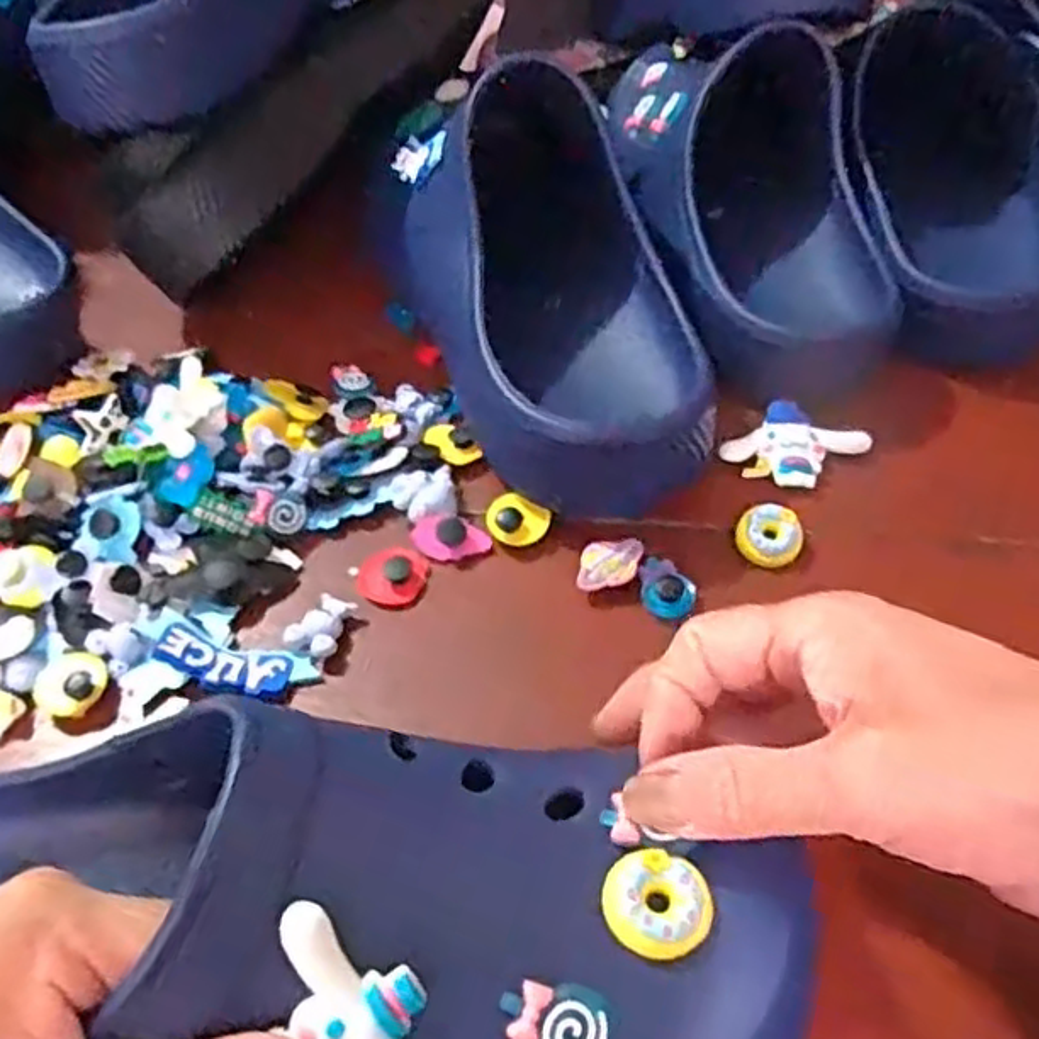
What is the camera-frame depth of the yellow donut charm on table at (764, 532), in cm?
35.2
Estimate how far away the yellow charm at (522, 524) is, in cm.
36.8
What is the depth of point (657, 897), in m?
0.22
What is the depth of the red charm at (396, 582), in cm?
36.0
